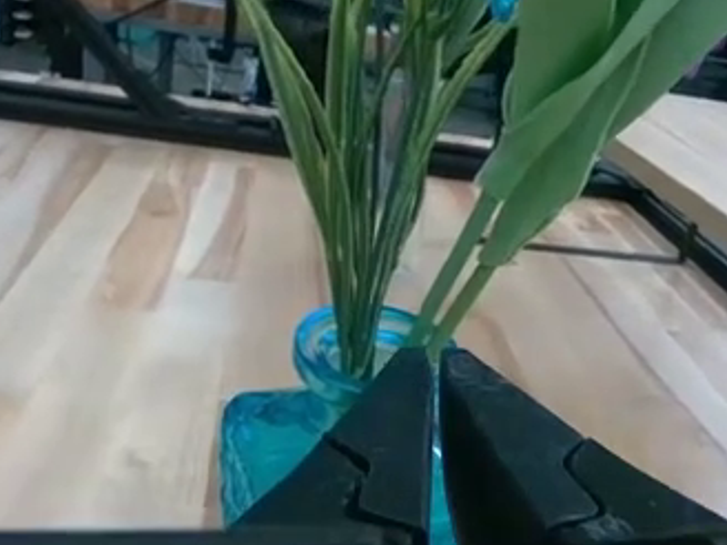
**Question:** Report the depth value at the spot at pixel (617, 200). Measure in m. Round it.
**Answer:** 0.78 metres

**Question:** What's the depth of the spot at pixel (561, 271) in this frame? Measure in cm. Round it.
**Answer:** 58 centimetres

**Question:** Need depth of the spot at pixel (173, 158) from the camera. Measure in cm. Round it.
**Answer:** 67 centimetres

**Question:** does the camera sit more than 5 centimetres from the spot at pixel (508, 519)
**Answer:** Yes

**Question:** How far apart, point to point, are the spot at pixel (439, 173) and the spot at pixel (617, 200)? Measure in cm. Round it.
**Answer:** 20 centimetres

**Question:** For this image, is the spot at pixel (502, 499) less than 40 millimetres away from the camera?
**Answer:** No

